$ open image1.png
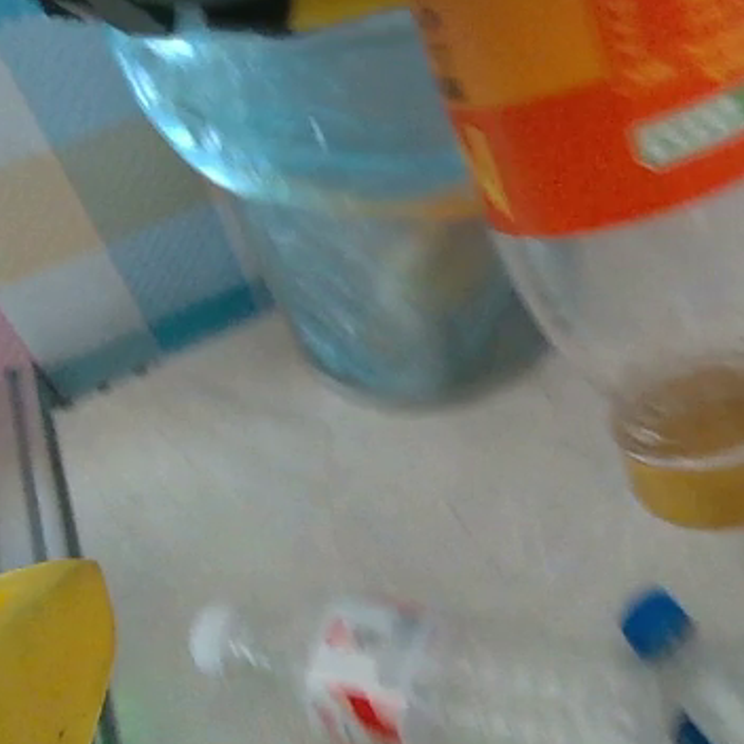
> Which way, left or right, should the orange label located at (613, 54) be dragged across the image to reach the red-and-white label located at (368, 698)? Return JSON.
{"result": "left"}
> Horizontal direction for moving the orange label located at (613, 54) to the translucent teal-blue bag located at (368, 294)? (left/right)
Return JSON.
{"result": "left"}
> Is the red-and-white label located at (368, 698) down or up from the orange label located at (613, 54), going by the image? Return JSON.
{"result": "down"}
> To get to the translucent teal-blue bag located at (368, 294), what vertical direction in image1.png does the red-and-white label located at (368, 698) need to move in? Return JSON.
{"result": "up"}
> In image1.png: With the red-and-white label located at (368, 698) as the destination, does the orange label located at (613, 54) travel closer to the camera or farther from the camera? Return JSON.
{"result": "farther"}
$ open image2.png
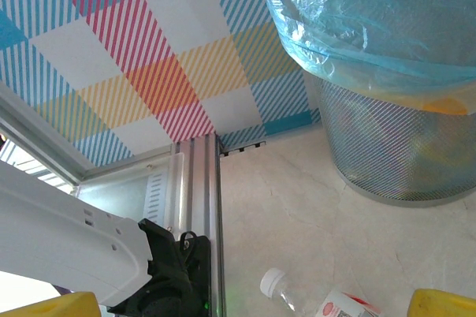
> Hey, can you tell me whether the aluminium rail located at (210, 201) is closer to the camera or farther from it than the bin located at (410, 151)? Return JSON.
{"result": "farther"}
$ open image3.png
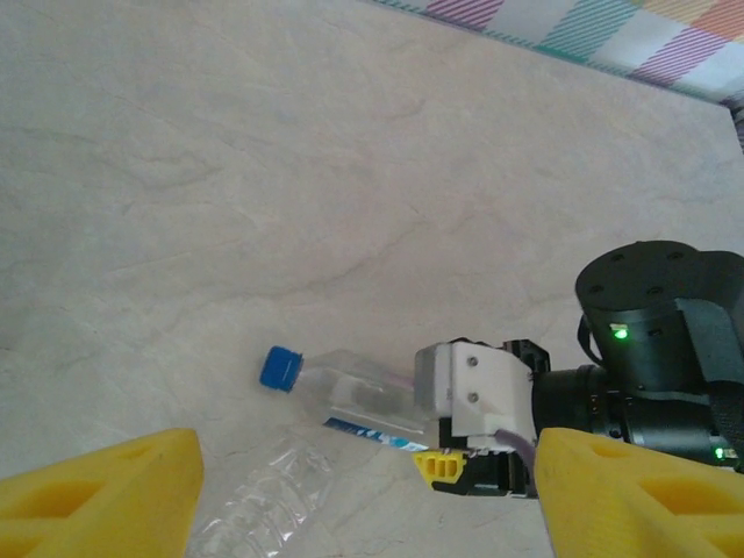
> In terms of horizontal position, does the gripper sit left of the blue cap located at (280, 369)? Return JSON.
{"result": false}
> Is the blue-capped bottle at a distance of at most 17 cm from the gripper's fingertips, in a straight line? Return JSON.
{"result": false}
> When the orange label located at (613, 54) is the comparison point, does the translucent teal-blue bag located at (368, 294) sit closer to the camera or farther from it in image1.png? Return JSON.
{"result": "farther"}
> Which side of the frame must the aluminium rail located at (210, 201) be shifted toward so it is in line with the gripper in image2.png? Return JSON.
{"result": "right"}
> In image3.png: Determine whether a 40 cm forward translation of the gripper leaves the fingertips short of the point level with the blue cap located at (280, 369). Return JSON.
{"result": false}
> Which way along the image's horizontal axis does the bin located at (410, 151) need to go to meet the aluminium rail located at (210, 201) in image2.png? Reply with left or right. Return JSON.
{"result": "left"}
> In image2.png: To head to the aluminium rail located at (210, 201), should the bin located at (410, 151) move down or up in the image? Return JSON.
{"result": "down"}
